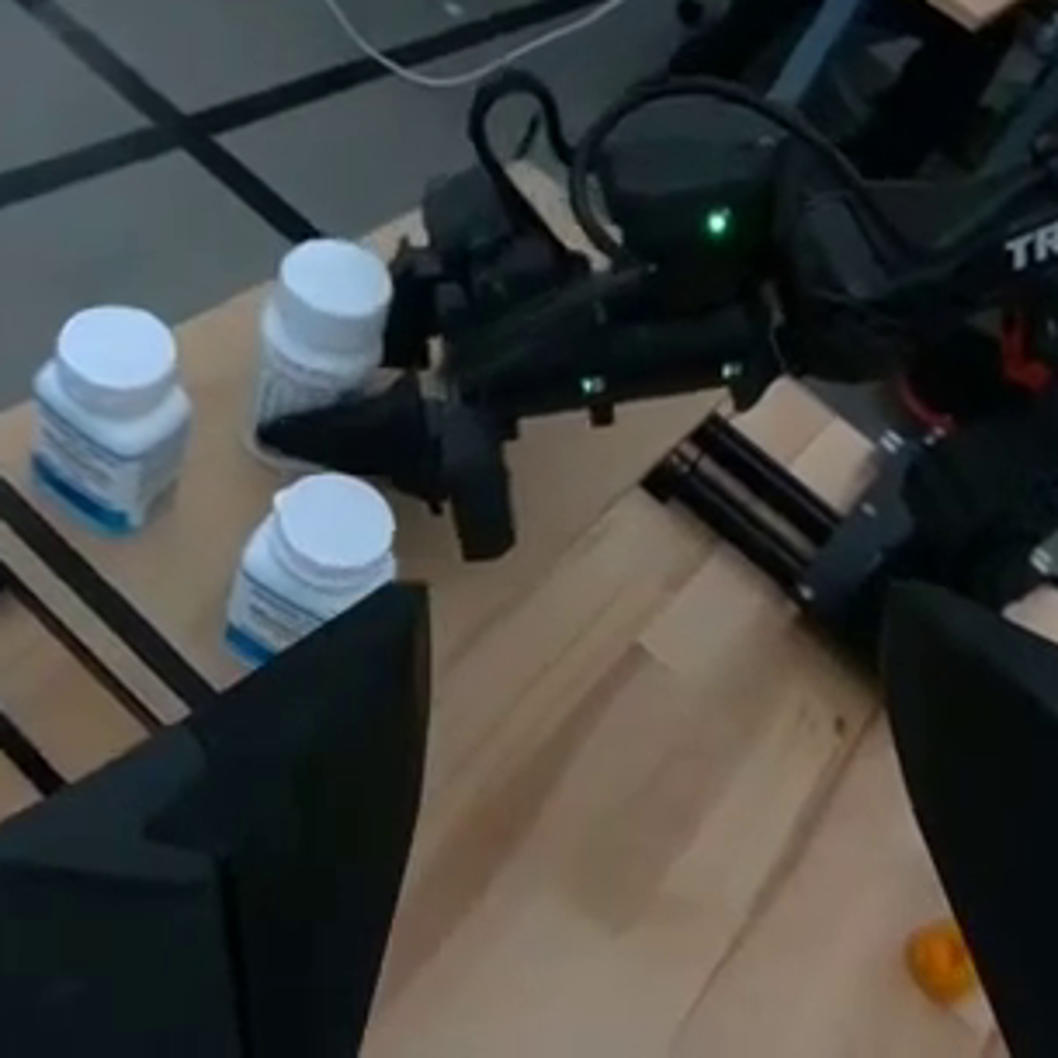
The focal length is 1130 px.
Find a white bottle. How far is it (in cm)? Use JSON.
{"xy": [324, 317], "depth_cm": 42.4}
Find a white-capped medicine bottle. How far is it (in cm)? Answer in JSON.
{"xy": [109, 383], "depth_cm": 38.1}
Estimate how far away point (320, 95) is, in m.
2.435
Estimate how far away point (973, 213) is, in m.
0.465
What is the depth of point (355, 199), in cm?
224.0
